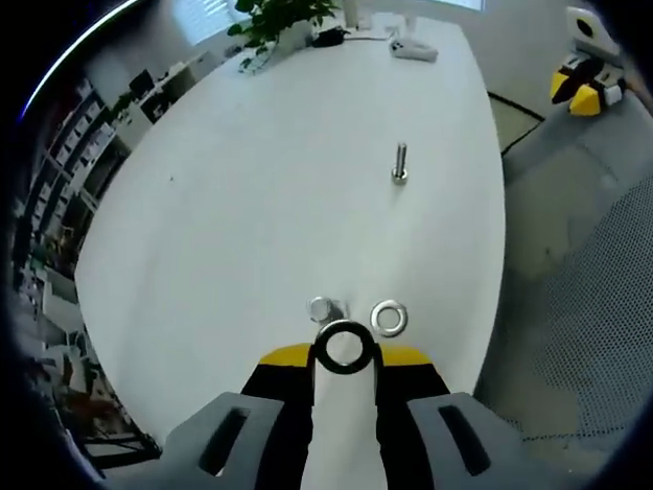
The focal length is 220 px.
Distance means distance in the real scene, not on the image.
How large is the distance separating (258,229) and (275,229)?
25 mm

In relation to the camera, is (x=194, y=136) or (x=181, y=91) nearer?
(x=194, y=136)

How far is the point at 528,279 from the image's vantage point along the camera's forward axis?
7.19 inches

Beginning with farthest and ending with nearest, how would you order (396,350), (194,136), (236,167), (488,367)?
(194,136) > (236,167) > (488,367) > (396,350)

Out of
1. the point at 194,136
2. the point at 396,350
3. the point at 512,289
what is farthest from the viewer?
the point at 194,136

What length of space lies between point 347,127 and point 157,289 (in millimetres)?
414

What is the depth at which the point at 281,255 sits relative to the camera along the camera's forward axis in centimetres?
25.9

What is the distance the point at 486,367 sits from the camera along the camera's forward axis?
0.168m

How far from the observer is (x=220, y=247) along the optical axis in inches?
11.18

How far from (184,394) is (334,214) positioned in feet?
1.083

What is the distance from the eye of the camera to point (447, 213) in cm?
23.6

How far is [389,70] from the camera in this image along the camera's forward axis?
402 millimetres

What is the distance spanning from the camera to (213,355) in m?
0.226

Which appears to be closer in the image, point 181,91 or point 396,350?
point 396,350

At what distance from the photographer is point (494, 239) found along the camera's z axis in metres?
0.210

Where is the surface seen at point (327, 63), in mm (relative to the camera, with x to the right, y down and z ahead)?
(-6, -516, 474)

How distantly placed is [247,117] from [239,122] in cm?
2.0

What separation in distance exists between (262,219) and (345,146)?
16.1 cm

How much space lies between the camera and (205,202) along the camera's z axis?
0.329 m

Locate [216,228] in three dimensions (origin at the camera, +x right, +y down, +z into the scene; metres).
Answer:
(-0.163, -0.025, 0.300)

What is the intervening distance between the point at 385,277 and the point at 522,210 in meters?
0.225

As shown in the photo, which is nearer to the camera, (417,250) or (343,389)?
(343,389)

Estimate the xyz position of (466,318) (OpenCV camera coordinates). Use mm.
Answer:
(144, 76, 188)
